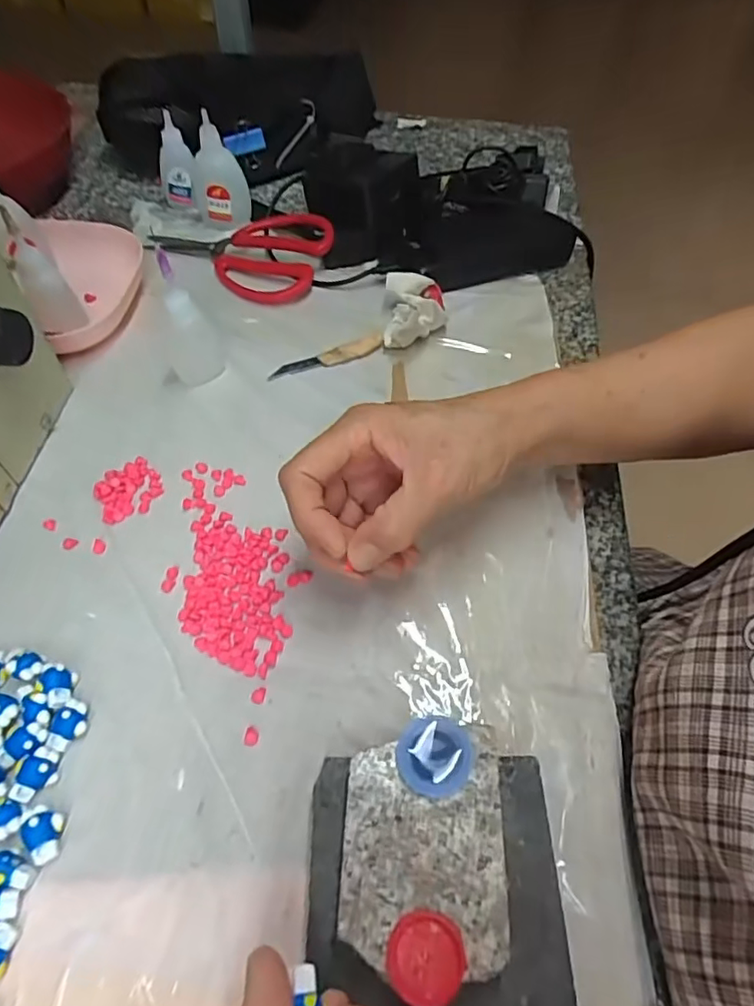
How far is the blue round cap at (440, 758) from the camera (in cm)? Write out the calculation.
Edge pixels: (435, 717), (435, 800)
Real size across the view: about 3.4 cm
Size in pixels = 800 - 717 = 83 px
Focal length: about 570 px
Distance from the camera = focal length * real size / size in pixels = 570 * 3.4 / 83 = 23.3 cm
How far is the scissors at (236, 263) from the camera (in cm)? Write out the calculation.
Edge pixels: (156, 250), (327, 220)
Real size across the view: about 14.0 cm
Size in pixels = sqrt((327 - 156)^2 + (250 - 220)^2) = 174 px
Distance from the camera = focal length * real size / size in pixels = 570 * 14.0 / 174 = 45.9 cm
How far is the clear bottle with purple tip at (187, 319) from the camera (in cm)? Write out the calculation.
Edge pixels: (162, 250), (194, 387)
Real size across the view: about 8.9 cm
Size in pixels = sqrt((194 - 162)^2 + (387 - 250)^2) = 141 px
Distance from the camera = focal length * real size / size in pixels = 570 * 8.9 / 141 = 36.0 cm
